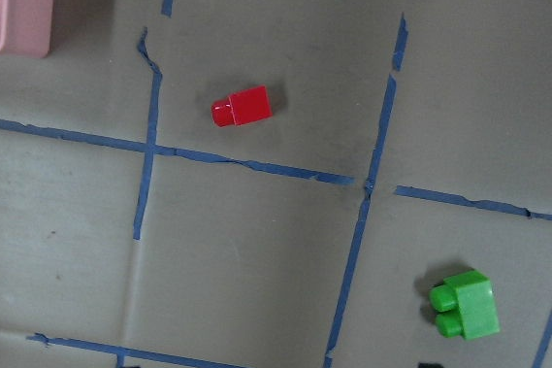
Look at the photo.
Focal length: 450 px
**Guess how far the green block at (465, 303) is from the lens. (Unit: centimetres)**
about 47.3 cm

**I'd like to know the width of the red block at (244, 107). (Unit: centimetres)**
about 3.0 cm

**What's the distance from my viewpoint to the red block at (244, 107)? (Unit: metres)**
about 0.437 m

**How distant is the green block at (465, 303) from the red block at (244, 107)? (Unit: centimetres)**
about 30.6 cm

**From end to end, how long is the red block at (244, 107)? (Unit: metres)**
about 0.056 m

